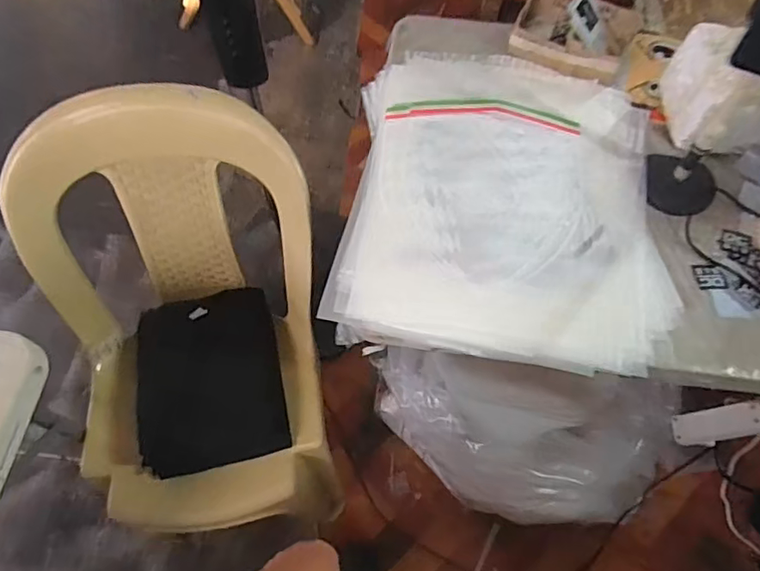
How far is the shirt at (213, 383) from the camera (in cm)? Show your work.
Edges: (212, 294), (211, 470)
Physical size: about 29.4 cm
Size in pixels = sqrt((212 - 211)^2 + (470 - 294)^2) = 176 px
Focal length: about 540 px
Depth = focal length * physical size / size in pixels = 540 * 29.4 / 176 = 90.2 cm
